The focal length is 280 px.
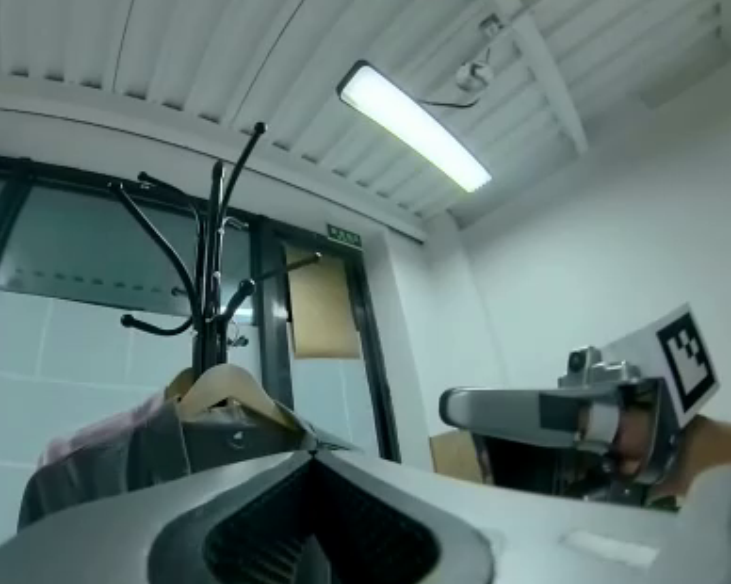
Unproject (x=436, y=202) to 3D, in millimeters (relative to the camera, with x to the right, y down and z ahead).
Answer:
(678, -848, 2680)

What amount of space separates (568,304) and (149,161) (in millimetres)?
2972

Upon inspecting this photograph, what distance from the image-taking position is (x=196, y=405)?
0.277m

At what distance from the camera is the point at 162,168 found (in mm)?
1387

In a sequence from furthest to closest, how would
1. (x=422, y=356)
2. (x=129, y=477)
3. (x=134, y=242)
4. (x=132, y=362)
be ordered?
(x=422, y=356), (x=134, y=242), (x=132, y=362), (x=129, y=477)

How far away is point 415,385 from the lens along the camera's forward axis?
1944mm

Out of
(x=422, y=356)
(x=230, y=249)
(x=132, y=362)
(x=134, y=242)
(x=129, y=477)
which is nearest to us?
(x=129, y=477)

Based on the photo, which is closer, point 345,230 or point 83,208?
point 83,208

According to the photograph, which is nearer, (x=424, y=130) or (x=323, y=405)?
(x=424, y=130)

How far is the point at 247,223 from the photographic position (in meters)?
1.963

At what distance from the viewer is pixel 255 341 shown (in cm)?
161.0

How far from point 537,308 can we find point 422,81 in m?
1.793

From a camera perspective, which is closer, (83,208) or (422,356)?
(83,208)

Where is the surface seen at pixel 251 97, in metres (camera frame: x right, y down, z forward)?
(-0.623, -1.167, 1.423)

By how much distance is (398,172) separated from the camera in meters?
2.262

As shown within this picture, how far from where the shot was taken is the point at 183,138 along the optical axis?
1.327 metres

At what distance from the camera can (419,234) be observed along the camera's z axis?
273.6 centimetres

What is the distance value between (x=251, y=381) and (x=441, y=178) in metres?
2.478

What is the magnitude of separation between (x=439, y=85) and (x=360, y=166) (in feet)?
2.637

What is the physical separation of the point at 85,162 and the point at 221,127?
866mm

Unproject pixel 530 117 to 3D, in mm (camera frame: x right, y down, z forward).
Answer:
(1264, -1304, 1892)

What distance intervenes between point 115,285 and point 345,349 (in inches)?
60.64

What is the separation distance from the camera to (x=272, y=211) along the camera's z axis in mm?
1982
